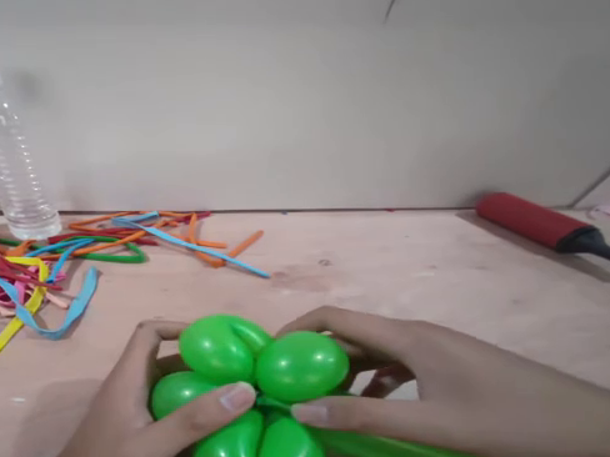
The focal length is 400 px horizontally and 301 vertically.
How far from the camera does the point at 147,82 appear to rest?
2.226 ft

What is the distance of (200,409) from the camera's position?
15.6 centimetres

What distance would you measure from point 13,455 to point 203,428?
15.7 cm

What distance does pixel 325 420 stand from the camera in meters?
0.17

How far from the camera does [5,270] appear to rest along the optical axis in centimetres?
34.4

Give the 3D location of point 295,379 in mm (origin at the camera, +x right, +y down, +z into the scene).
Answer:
(-3, 95, 187)

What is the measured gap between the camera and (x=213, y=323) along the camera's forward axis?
20.2 cm

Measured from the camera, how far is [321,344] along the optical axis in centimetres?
20.3

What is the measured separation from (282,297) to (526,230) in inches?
14.64

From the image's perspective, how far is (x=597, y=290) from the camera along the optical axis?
20.94 inches

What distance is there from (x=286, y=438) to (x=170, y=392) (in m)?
0.06

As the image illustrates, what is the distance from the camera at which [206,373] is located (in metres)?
0.18

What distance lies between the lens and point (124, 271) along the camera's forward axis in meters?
0.40

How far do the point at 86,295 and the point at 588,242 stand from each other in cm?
56.1

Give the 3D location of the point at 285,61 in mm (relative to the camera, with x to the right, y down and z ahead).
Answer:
(-45, -350, 760)

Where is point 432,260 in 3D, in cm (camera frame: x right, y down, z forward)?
(13.8, 5.5, 53.3)
